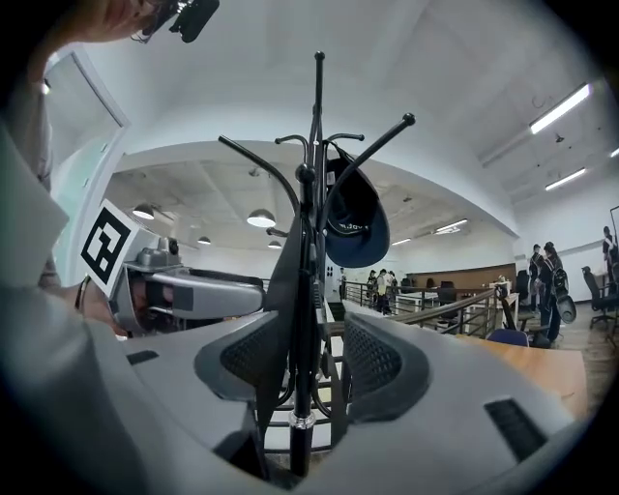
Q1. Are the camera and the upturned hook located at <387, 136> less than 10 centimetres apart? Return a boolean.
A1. False

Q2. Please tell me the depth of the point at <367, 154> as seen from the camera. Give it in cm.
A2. 21.0 centimetres.

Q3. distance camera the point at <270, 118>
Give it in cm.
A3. 92.5 centimetres.

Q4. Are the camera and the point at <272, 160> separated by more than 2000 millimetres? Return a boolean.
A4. False

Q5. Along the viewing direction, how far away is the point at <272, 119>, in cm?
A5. 92.6 centimetres.

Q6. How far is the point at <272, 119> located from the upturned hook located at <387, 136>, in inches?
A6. 46.6 inches.

